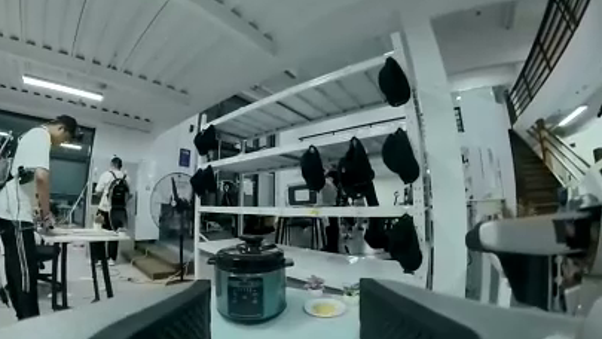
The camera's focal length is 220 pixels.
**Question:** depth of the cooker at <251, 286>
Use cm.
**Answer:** 63.9 centimeters

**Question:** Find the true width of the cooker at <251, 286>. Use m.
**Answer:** 0.236 meters

